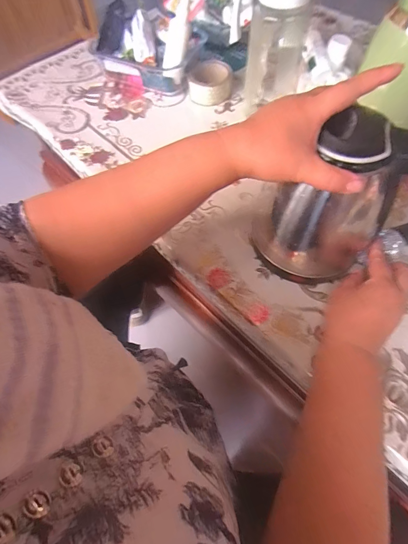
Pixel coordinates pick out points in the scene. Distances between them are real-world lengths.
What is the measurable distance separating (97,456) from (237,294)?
0.259 meters

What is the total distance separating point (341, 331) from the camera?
0.317 m

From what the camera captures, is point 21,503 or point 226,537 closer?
point 21,503

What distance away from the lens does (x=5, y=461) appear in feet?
0.483

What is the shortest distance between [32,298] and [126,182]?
129mm

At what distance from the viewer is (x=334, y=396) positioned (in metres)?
0.289

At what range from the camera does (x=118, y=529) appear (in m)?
0.163

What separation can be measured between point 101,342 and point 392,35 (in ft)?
1.879

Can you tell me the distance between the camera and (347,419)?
10.75 inches

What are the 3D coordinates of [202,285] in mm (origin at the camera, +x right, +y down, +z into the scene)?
(-3, 19, 441)

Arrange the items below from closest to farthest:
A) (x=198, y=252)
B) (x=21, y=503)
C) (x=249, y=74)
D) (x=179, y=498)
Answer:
(x=21, y=503) < (x=179, y=498) < (x=198, y=252) < (x=249, y=74)

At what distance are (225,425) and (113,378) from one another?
0.662m

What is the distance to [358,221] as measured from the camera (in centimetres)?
34.6

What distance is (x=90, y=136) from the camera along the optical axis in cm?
56.4

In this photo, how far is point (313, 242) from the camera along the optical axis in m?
0.378

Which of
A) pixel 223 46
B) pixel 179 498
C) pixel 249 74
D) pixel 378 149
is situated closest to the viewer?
pixel 179 498

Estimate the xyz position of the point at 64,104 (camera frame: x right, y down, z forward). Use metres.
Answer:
(-0.289, -0.347, 0.624)

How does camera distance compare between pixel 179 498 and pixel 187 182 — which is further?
pixel 187 182

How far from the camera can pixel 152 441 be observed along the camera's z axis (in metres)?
0.220

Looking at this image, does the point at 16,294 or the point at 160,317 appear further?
the point at 160,317

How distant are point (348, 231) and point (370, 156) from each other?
0.337 feet

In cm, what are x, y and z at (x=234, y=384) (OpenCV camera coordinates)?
(8.3, 30.5, 81.6)

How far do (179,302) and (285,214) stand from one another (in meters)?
0.425
